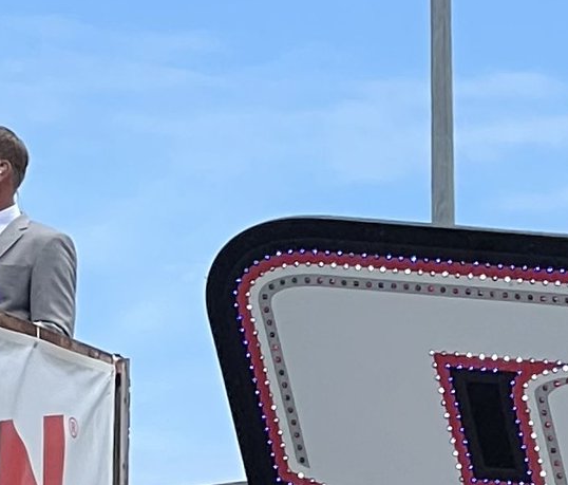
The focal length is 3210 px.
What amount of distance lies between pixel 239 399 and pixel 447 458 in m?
0.63

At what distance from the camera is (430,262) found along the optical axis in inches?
366

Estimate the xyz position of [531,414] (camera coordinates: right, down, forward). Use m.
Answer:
(0.71, 0.50, 9.29)

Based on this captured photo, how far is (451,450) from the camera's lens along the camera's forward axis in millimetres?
9399

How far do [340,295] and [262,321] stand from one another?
0.24 meters

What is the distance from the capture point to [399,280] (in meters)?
9.33

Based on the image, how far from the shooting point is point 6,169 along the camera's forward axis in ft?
46.0

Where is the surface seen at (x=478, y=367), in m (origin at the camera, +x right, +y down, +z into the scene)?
(0.57, 0.36, 9.35)

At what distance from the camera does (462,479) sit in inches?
370

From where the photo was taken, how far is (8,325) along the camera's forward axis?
13440 millimetres

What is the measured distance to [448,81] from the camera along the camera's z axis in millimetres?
18116

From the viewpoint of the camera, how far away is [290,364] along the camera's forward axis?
370 inches

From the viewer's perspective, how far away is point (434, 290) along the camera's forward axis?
30.5 ft

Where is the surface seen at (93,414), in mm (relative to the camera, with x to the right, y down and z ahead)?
(-837, 756, 14087)
